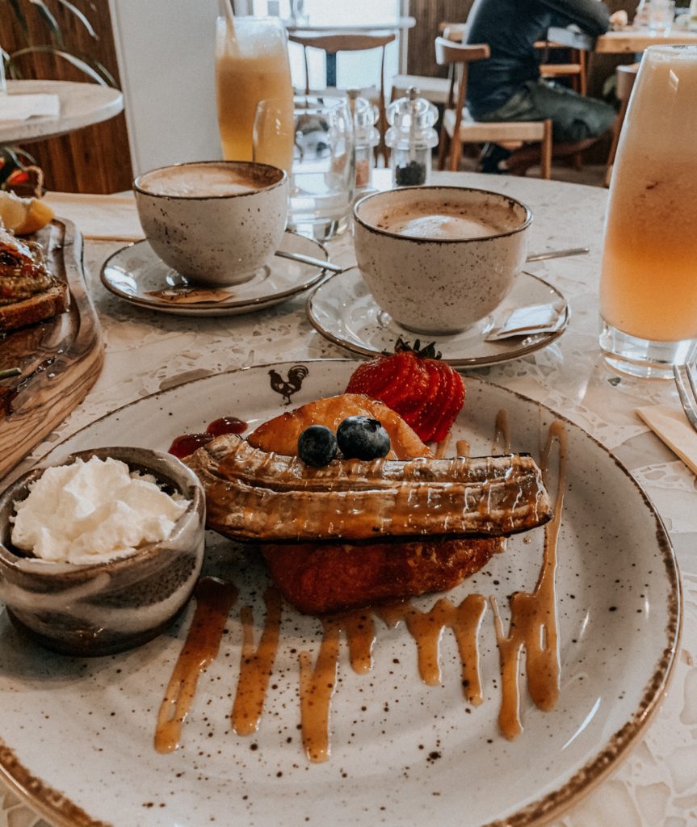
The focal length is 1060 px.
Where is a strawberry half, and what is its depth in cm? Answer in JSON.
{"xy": [413, 388], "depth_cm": 51.2}
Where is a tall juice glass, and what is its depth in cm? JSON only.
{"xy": [250, 81], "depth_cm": 78.5}
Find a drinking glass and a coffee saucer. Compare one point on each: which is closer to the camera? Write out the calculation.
Drinking glass: pixel (312, 161), depth ≈ 80.8 cm
Coffee saucer: pixel (461, 349), depth ≈ 58.0 cm
Depths: 58.0 < 80.8
Answer: coffee saucer
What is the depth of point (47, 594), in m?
0.392
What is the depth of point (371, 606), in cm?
43.6
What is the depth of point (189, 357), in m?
0.607
